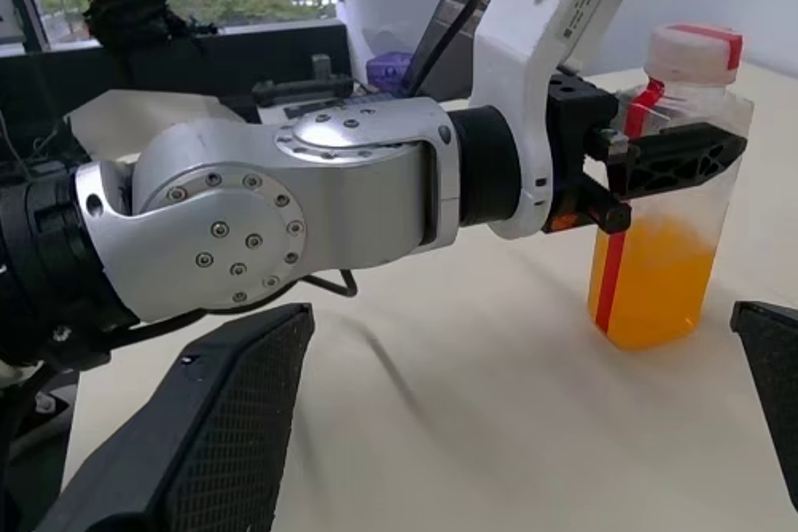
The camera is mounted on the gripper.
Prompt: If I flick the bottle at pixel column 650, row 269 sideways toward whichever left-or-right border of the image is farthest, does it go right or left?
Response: left

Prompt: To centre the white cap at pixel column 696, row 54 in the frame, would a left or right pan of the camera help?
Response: right

